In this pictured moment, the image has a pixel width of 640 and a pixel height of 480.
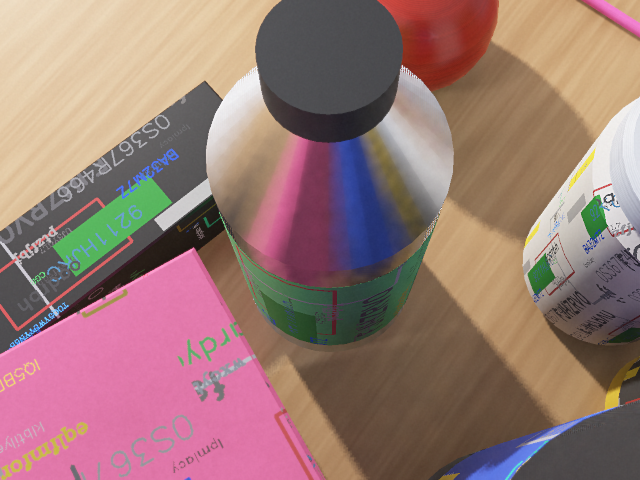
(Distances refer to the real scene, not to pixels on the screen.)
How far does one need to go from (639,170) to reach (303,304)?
10.1cm

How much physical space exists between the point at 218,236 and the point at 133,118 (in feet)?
0.218

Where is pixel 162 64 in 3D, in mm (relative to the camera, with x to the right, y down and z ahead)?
(-70, -78, 347)

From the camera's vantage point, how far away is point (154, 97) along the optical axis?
0.342 metres

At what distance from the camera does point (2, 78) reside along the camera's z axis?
346 millimetres

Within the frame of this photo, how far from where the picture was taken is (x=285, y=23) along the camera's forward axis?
16.1cm

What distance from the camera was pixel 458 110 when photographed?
33.8cm

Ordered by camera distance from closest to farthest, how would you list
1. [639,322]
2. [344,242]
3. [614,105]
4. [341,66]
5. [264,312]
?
1. [341,66]
2. [344,242]
3. [639,322]
4. [264,312]
5. [614,105]

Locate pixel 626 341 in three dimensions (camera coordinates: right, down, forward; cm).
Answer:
(11.4, 3.8, 29.3)

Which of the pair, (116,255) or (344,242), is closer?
(344,242)

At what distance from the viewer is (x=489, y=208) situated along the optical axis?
0.324 m

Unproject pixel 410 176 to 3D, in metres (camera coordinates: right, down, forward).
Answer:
(0.022, -0.015, 0.188)

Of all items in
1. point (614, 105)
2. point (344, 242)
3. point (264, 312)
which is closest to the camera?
point (344, 242)

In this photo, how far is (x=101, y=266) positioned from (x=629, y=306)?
17.9cm

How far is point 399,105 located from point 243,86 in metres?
0.043

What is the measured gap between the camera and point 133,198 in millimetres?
288

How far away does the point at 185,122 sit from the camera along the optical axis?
0.976ft

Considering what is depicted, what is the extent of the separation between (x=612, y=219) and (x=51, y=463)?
162mm

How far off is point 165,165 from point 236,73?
7.3 cm

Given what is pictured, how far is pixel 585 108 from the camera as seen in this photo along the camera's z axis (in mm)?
338

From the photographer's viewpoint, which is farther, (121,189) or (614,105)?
(614,105)

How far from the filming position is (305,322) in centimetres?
25.9

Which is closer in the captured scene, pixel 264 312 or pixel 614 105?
pixel 264 312
